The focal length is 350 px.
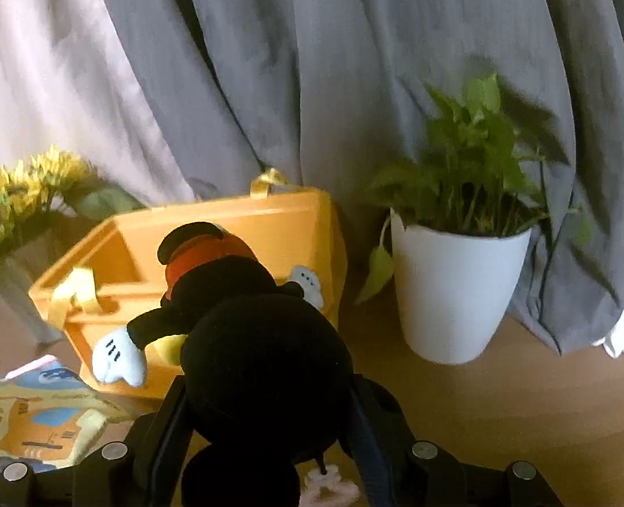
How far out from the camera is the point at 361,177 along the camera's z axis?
1.311ft

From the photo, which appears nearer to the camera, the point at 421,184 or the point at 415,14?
the point at 421,184

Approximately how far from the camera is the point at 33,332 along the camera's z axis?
1.299ft

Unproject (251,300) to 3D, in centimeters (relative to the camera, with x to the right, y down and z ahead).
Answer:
(-2.0, 1.5, 11.3)

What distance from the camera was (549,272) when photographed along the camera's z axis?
1.196ft

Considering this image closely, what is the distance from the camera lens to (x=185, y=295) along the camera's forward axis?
0.428 ft

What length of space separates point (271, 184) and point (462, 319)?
0.814ft

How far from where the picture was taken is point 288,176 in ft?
1.49

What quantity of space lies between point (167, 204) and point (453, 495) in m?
0.51

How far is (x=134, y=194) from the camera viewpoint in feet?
1.52

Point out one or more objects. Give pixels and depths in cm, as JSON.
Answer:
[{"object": "black plush mouse toy", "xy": [263, 353], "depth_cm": 9.9}, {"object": "orange basket", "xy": [254, 226], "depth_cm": 40.9}, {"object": "white pot", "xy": [458, 284], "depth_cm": 28.2}]

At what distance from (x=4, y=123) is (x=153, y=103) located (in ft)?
0.86

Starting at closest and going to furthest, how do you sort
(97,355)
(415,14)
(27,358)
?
(97,355) < (415,14) < (27,358)

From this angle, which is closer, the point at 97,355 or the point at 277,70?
the point at 97,355

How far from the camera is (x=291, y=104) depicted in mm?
407

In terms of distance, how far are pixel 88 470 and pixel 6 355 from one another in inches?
21.66

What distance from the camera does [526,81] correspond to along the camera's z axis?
0.891 feet

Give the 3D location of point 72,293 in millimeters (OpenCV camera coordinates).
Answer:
(-203, 31, 251)
